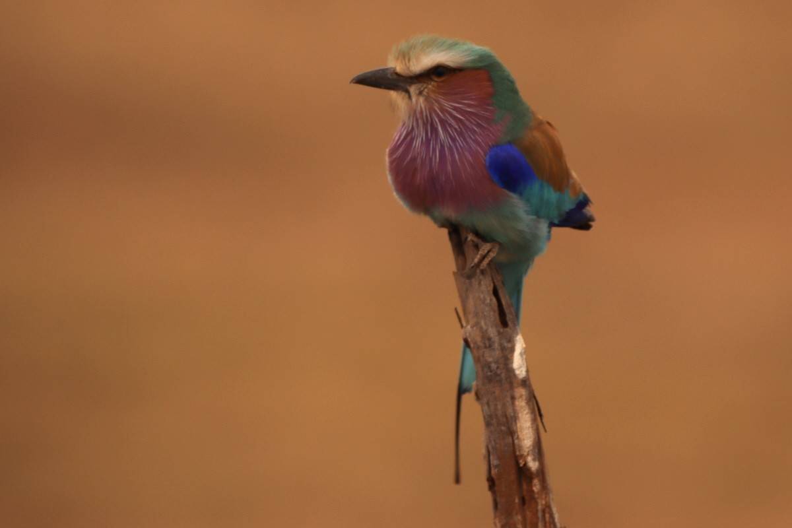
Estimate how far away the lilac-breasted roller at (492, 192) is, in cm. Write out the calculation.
Edge pixels: (353, 76), (524, 289)
Actual span ≈ 15.4 cm
Span in the image = sqrt((524 - 353)^2 + (289 - 76)^2) = 273 px
Focal length ≈ 12650 px
Distance from the camera = focal length * actual span / span in the image = 12650 * 15.4 / 273 = 713.6 cm
